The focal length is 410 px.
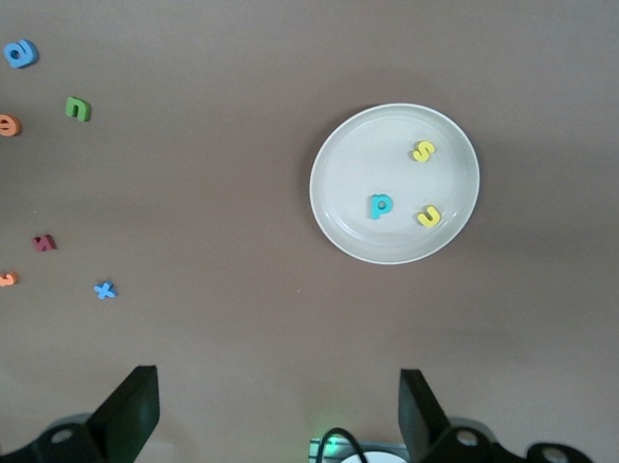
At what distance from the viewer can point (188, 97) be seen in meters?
0.476

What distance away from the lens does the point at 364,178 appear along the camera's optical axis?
1.632ft

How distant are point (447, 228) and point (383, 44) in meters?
0.229

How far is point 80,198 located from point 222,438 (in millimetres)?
459

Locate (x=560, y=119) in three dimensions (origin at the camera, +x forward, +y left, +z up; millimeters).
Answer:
(463, -287, 128)

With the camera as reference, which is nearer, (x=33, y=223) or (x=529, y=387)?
(x=33, y=223)

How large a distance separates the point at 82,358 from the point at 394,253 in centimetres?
51.6

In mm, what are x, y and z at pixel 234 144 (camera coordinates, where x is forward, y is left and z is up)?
(496, 91, 106)

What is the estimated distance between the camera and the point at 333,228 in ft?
1.698

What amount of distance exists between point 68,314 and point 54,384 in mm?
152

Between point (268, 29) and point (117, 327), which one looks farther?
point (117, 327)

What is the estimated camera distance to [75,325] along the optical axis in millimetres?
621

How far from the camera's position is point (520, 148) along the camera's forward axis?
1.571 ft

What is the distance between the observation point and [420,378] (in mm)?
135

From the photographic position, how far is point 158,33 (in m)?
0.450

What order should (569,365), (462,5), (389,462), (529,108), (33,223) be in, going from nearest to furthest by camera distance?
(462,5)
(529,108)
(33,223)
(569,365)
(389,462)

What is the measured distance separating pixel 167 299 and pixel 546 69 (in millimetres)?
561

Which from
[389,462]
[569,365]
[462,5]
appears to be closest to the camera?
[462,5]

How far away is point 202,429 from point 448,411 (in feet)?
1.341

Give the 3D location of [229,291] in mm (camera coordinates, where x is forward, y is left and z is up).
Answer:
(581, 114, -85)

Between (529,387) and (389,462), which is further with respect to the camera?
(389,462)

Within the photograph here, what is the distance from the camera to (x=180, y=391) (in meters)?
0.664

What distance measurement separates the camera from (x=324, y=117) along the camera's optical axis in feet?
1.564
